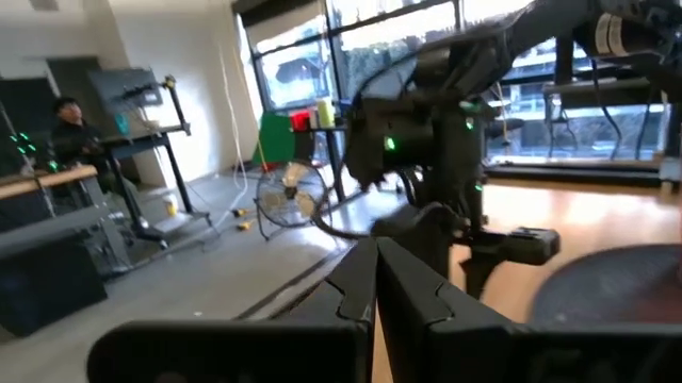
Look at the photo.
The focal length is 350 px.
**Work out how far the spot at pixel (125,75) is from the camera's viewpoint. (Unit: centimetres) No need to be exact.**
305 cm

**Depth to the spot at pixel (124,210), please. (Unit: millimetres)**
3302 mm

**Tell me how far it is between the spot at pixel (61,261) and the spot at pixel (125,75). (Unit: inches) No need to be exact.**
67 in

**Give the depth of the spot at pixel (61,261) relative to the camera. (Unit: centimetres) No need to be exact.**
227 cm

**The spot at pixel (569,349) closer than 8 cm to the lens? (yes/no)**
yes

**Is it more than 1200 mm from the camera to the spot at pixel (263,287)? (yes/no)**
yes

